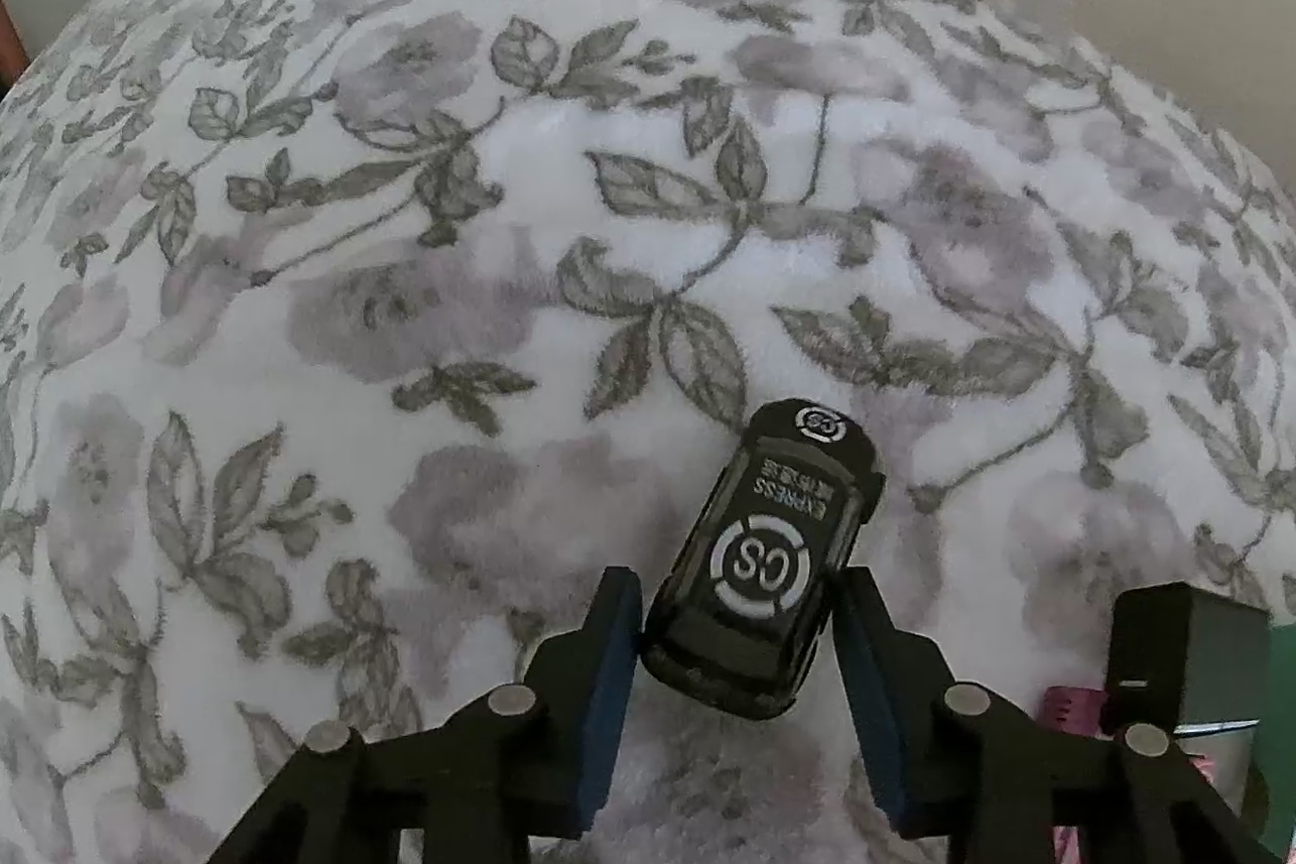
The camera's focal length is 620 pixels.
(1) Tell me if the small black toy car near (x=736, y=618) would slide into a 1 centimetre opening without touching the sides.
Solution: no
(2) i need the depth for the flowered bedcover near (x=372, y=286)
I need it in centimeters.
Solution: 14.5 centimetres
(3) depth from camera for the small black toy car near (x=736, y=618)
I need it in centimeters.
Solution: 11.1 centimetres
